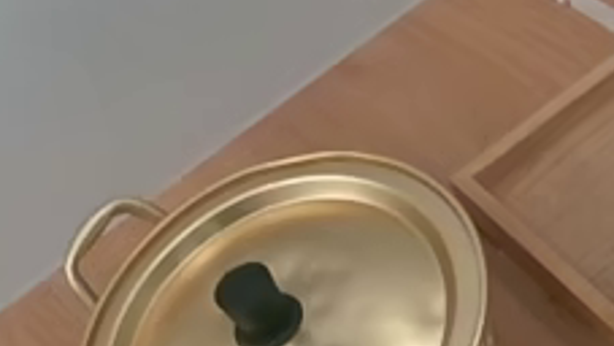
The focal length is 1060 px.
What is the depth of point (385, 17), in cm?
60.0
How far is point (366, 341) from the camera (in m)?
0.38
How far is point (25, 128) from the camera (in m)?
0.52
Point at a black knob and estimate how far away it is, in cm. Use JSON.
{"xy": [266, 314], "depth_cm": 38.1}
